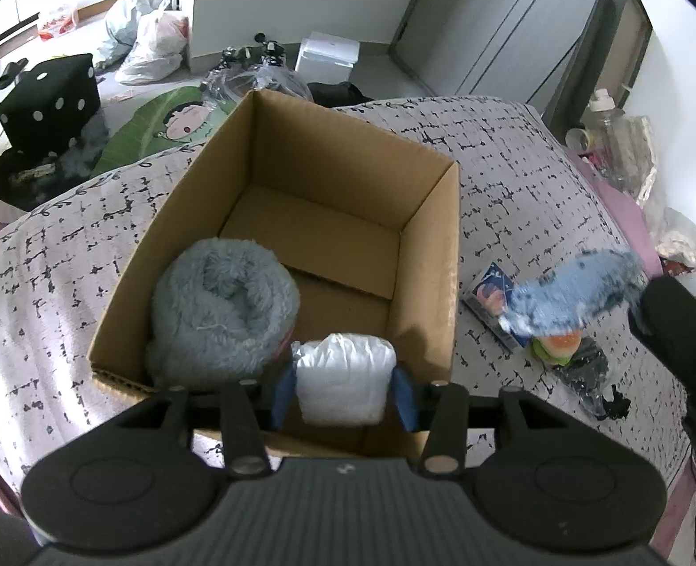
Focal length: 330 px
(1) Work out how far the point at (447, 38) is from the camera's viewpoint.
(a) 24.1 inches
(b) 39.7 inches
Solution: b
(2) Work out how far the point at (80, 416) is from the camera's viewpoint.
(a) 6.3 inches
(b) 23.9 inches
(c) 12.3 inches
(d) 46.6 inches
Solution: a
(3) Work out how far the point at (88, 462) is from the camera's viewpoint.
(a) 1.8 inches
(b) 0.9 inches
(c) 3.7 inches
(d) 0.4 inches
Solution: a
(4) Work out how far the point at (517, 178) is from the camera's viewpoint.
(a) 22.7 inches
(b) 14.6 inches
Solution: b
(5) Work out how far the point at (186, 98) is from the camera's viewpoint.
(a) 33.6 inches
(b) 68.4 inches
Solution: a
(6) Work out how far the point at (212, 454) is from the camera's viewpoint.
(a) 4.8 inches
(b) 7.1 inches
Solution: b
